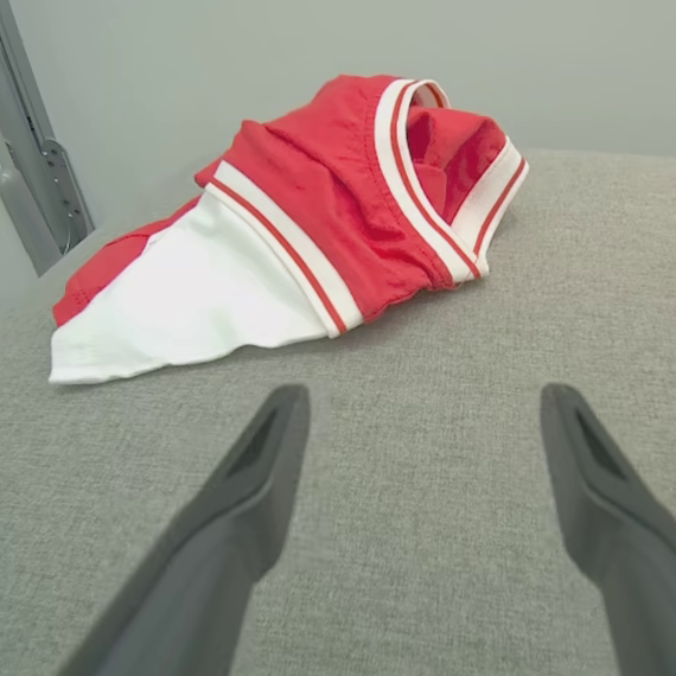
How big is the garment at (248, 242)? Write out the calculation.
Real size: about 24.8 cm
Opposite edges: (55, 321), (507, 137)
Size in the image = sqrt((507 - 55)^2 + (321 - 137)^2) = 488 px
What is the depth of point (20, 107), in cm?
75.2
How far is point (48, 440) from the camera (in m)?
0.232
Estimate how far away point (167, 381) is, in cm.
25.2
